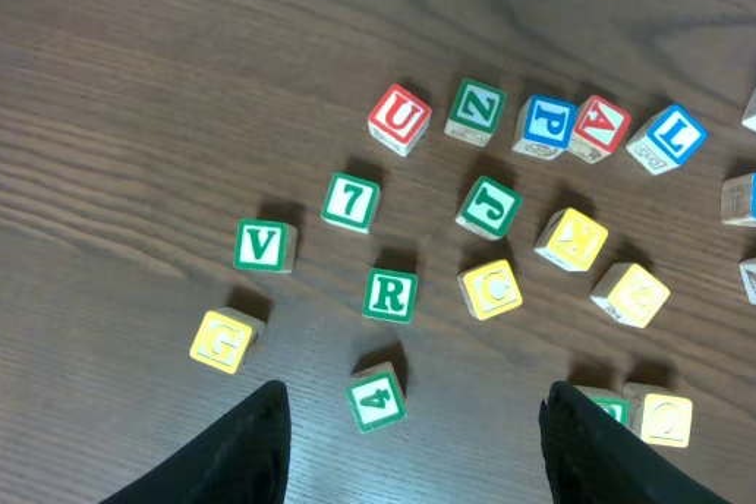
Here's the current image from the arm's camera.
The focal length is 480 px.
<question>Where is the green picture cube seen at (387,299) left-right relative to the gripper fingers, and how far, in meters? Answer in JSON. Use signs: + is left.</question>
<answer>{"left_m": 0.015}</answer>
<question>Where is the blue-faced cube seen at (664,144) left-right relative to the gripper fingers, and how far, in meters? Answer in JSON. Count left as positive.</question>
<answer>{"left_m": -0.160}</answer>
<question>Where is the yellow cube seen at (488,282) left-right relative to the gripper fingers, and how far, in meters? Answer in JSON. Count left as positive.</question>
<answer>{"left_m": -0.047}</answer>
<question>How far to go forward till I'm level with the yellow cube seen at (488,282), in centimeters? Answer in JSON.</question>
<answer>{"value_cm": 18.0}</answer>
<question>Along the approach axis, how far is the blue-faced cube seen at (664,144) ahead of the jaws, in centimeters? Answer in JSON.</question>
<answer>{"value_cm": 22.7}</answer>
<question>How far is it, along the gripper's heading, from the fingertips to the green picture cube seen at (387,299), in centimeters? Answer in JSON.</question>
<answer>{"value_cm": 17.3}</answer>
